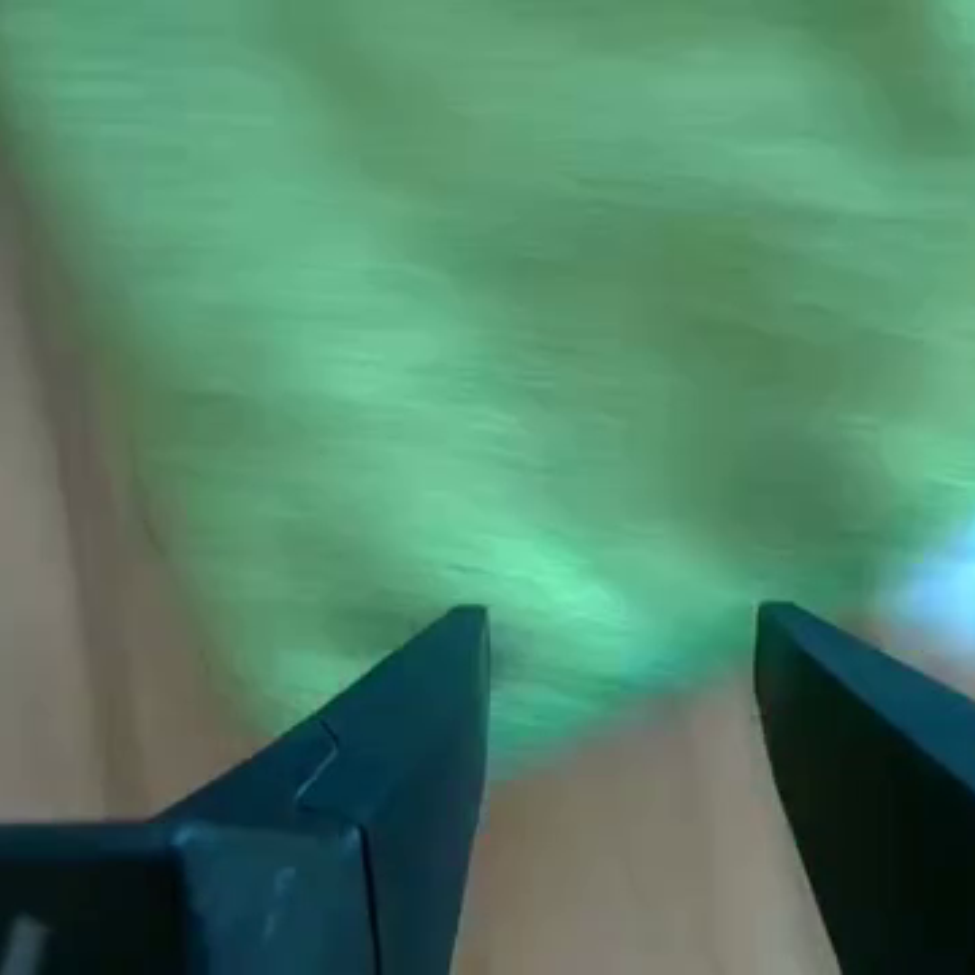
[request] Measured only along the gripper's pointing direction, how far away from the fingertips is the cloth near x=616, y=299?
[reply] 4.2 cm
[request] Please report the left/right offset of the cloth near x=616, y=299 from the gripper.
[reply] Left 0.1 cm
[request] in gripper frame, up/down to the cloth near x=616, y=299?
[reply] Up 3.6 cm
